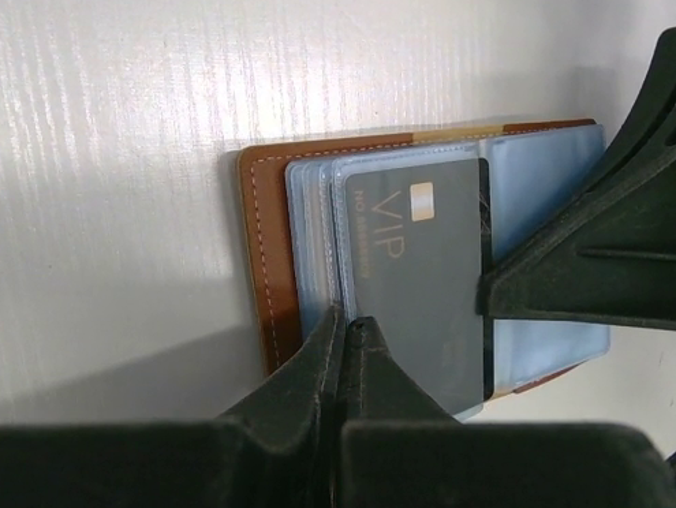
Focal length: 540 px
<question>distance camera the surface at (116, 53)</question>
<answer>It's roughly 0.125 m from the lens.</answer>
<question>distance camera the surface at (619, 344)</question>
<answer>It's roughly 0.262 m from the lens.</answer>
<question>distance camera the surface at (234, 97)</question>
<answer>It's roughly 0.141 m from the lens.</answer>
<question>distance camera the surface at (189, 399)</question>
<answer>It's roughly 0.140 m from the lens.</answer>
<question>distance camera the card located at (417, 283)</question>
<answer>It's roughly 0.158 m from the lens.</answer>
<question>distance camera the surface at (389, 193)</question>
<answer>It's roughly 0.149 m from the lens.</answer>
